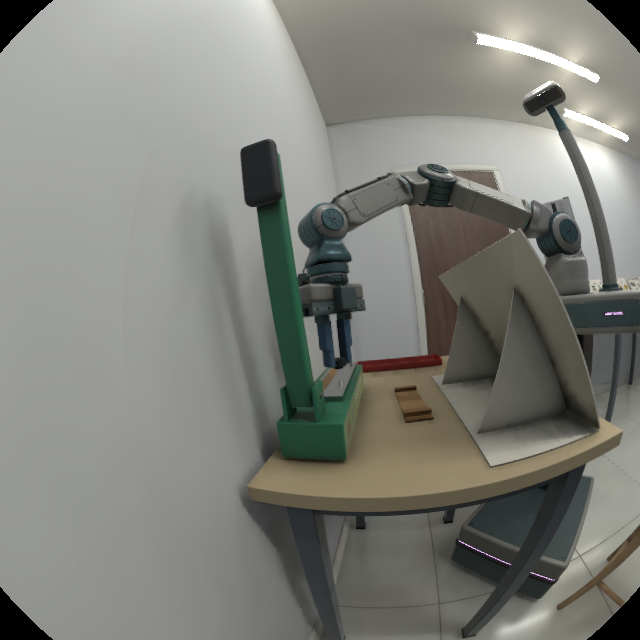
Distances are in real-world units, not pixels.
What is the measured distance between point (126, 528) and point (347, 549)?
3.514ft

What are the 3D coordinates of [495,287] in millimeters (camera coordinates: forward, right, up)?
(329, 278, 52)

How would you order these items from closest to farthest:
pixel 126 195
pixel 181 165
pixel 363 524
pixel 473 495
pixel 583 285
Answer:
pixel 126 195, pixel 473 495, pixel 181 165, pixel 583 285, pixel 363 524

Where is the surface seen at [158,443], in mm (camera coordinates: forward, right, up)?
(167, -140, -107)

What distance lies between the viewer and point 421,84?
1144 millimetres

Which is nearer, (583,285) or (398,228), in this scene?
(583,285)

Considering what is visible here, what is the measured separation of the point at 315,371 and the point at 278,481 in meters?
0.427

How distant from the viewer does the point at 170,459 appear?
17.5cm

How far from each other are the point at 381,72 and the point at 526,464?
2056 mm

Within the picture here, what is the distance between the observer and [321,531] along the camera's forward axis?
0.926ft

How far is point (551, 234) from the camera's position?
1.334 ft

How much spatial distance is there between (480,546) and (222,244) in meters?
1.071

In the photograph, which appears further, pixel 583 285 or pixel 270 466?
pixel 583 285

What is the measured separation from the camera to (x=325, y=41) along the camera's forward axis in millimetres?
813

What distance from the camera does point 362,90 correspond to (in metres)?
1.270

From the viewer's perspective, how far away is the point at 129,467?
131 mm

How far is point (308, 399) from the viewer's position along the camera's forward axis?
0.305 meters

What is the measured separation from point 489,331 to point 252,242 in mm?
514

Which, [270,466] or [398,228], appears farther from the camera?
[398,228]

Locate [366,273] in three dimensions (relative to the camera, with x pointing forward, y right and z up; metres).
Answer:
(1.702, 0.323, 0.323)

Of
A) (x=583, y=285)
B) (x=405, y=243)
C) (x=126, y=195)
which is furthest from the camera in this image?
(x=405, y=243)

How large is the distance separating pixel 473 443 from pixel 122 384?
1.311 feet

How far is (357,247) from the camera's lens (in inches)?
67.22
